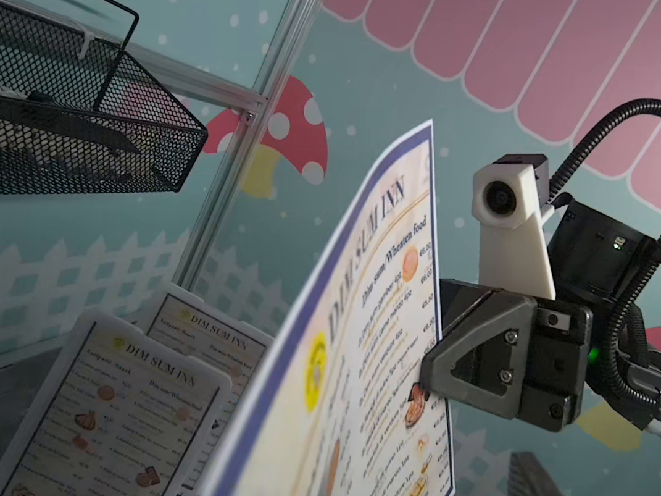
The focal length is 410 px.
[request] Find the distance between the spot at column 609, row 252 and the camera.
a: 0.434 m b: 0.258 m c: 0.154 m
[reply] b
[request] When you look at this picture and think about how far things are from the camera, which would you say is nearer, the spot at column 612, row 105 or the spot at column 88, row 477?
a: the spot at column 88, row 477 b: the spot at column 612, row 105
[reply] a
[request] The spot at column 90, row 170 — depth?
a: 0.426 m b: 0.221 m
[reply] a
